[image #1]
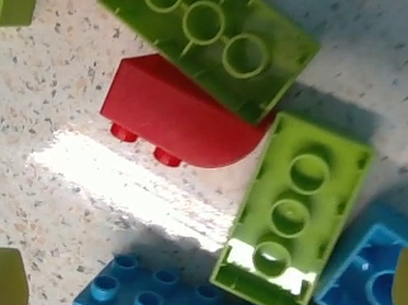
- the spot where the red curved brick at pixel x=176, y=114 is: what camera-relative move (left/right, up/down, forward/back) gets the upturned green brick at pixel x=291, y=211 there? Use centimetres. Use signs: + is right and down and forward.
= (-3.7, -3.3, -1.9)
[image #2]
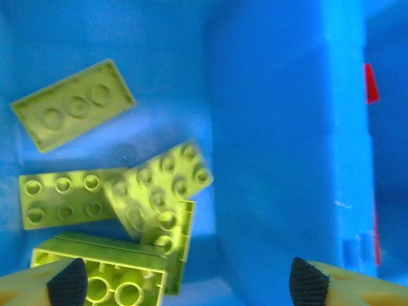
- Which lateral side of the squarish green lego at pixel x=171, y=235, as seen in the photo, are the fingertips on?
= right
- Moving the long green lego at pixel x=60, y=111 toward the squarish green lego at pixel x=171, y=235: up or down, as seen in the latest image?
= down
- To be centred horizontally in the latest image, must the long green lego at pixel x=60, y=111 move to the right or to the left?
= right
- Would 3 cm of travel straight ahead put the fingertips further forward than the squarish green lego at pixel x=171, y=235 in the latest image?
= No.
